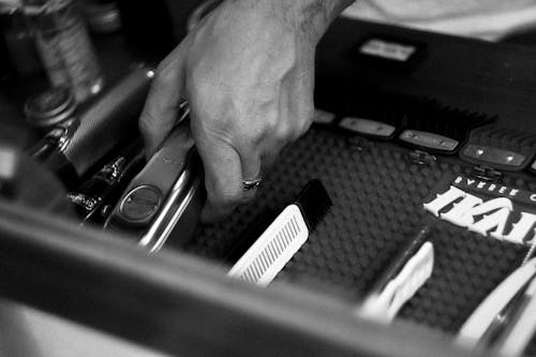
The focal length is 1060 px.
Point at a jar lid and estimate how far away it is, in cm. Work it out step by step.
Location: (49, 107)
Edges: (26, 116), (73, 98)
Size in the image = √((73 − 26)² + (116 − 98)²) = 50 px
Actual size ≈ 4.8 cm
Distance from the camera = focal length × actual size ÷ size in the image = 1060 × 4.8 ÷ 50 = 101.8 cm
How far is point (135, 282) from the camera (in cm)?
54.2
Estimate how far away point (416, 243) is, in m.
0.81
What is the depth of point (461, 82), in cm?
100.2
